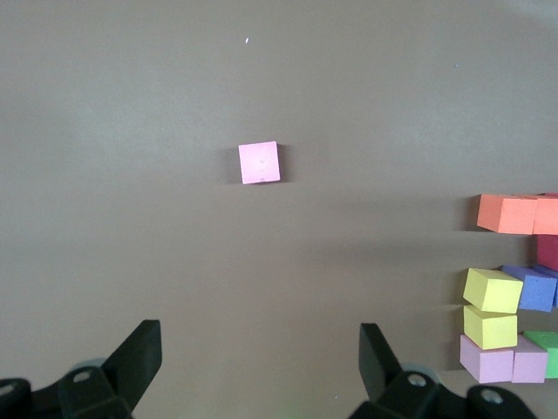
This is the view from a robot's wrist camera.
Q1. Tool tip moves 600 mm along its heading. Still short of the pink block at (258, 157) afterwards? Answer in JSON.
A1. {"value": false}

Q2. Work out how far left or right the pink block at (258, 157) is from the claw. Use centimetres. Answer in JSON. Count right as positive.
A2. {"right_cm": -2.7}

